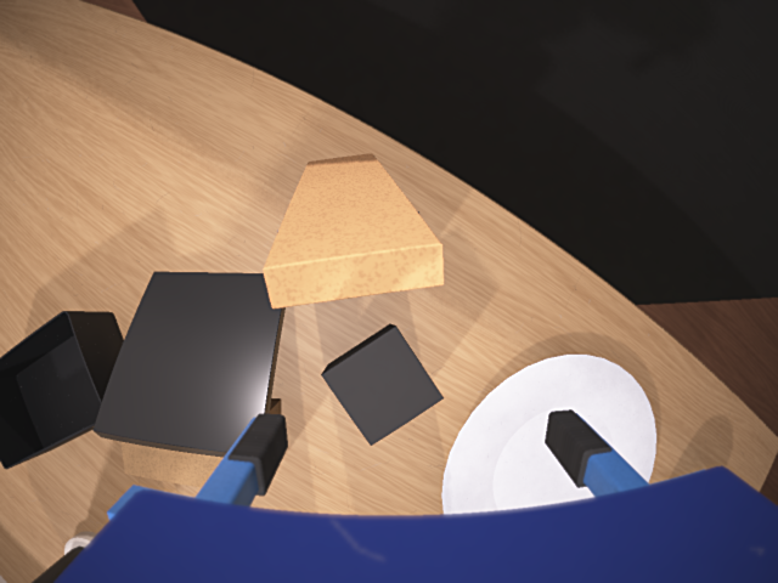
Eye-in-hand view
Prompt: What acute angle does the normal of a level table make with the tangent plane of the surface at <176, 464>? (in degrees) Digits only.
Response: 90

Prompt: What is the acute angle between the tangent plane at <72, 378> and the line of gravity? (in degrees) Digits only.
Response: 90

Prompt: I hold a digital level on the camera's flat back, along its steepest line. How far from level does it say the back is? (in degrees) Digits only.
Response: 5

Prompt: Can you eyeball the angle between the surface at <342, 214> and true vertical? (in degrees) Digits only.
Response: 30

